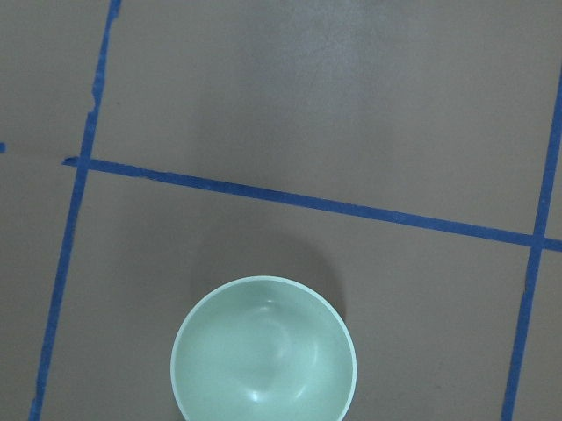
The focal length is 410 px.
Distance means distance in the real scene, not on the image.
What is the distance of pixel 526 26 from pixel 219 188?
0.302 meters

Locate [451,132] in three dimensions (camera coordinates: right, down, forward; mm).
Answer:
(147, -67, 351)

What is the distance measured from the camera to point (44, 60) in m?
0.356

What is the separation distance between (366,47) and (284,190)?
0.143 meters

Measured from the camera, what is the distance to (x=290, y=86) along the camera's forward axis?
353mm

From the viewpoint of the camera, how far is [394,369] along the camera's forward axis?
34.8cm

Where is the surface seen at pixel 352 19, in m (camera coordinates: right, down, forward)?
(0.061, -0.165, 0.354)

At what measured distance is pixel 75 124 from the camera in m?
0.355

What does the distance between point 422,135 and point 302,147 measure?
104mm

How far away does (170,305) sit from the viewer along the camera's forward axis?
0.351 meters

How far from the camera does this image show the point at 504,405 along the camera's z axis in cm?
34.6

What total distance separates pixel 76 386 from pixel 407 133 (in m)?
0.360

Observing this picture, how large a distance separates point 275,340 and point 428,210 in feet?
0.566

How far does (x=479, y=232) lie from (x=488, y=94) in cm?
12.0

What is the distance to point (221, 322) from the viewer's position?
1.083 feet

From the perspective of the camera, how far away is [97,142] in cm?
35.4

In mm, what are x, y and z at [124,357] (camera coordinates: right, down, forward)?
(-136, 128, 351)

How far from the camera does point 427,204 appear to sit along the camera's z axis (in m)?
0.350
